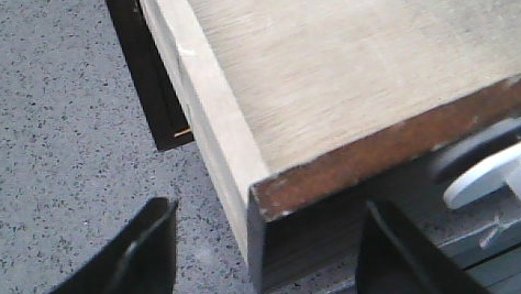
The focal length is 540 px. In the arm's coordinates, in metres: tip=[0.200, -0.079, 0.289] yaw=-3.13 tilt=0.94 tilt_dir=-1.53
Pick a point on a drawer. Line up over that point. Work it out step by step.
Drawer: pixel (355, 3)
Where the gripper would land: (270, 241)
Offset right in the image: about 0.036 m
Offset up in the image: about 0.128 m
Image right, in the arm's axes = (cos(yaw), sin(yaw)) = (cos(-3.13), sin(-3.13)) = (-1.000, -0.012)
Image up, in the arm's axes = (-sin(yaw), cos(yaw)) = (0.012, -1.000)
Move = offset right * image right + offset up * image up = 0.036 * (-1.000, -0.012) + 0.128 * (0.012, -1.000) = (-0.034, -0.128) m
Goal = tip + move = (0.200, -0.079) + (-0.034, -0.128) = (0.166, -0.207) m
Length of the move = sqrt((-0.034)^2 + (-0.128)^2) = 0.132 m
Lined up already (within 0.02 m)? 0.132 >= 0.02, so no
